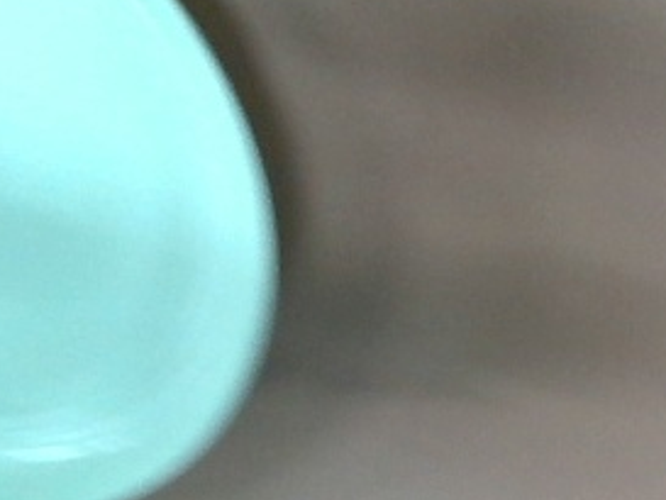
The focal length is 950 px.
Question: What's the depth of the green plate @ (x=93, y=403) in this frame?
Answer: 11.0 in

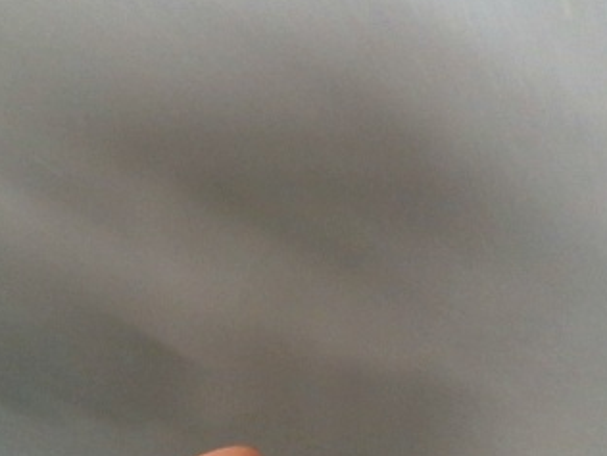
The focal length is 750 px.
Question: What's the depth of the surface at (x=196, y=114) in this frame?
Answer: 6.5 in

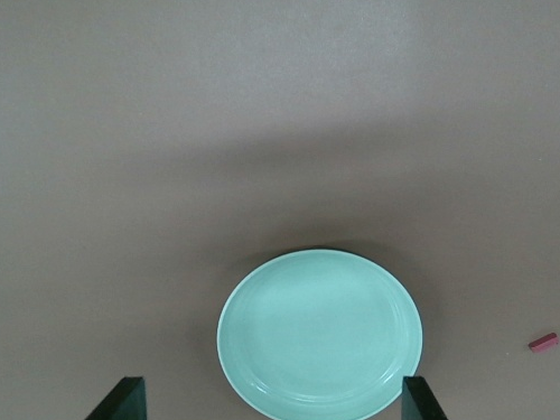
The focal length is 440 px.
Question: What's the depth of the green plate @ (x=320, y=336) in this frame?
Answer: 17.0 in

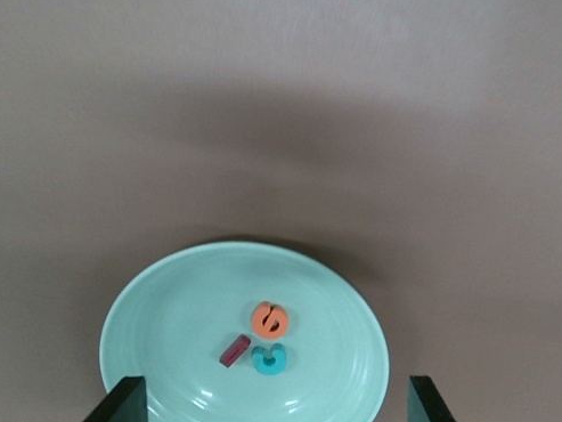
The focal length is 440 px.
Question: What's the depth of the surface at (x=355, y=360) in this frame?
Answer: 12.4 in

